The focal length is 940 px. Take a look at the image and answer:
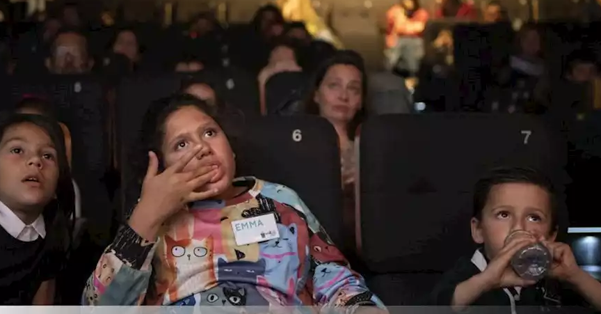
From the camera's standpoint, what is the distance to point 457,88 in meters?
4.39

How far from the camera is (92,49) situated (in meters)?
4.30

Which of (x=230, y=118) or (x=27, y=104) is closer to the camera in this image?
(x=230, y=118)

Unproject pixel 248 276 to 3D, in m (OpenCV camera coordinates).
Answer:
(-0.11, 0.24, 1.90)

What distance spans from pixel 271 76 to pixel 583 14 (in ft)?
14.4

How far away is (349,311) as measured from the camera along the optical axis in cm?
189

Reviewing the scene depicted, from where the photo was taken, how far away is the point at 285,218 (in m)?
1.97

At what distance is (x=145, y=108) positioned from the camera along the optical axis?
8.45 feet

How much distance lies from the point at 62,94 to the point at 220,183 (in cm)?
125

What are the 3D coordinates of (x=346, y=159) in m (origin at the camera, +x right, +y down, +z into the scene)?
(0.13, 0.01, 2.74)

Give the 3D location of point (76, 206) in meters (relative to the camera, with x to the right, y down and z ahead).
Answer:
(-0.55, 0.12, 2.29)

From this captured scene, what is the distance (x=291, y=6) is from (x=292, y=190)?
20.9 ft

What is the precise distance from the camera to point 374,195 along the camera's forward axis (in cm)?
218

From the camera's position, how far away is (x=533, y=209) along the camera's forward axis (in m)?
1.99

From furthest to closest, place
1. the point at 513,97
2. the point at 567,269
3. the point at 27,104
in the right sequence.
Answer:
the point at 513,97
the point at 27,104
the point at 567,269

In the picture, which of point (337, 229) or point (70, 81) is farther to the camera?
point (70, 81)

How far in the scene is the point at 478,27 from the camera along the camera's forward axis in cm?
499

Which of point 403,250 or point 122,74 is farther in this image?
point 122,74

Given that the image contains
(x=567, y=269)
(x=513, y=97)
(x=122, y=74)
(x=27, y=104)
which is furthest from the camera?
(x=513, y=97)

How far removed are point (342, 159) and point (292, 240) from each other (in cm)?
81

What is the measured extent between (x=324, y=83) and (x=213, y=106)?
960mm

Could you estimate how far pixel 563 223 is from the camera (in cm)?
210

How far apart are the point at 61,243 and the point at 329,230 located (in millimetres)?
605
